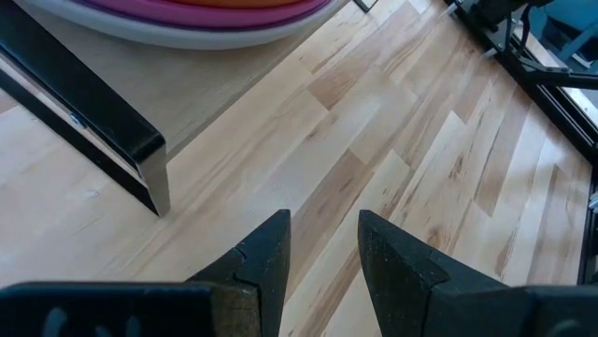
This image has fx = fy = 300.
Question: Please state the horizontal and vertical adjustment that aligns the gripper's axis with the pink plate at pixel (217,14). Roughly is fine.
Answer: Aligning the claw with the pink plate at pixel (217,14) in the gripper frame takes 4 cm to the left and 7 cm up.

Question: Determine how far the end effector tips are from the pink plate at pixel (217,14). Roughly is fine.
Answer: The fingertips are 9 cm from the pink plate at pixel (217,14).

